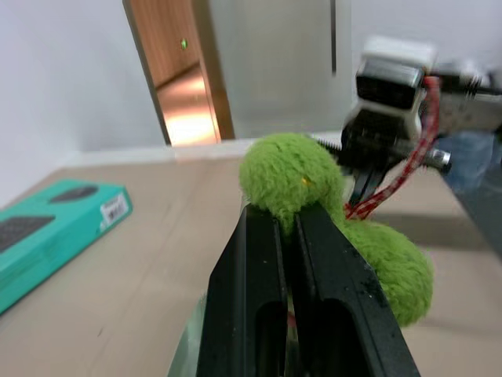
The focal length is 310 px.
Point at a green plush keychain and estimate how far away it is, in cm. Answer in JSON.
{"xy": [288, 173], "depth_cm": 8.2}
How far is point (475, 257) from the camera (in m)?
0.32
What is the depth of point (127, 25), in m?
1.04
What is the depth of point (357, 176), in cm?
23.1
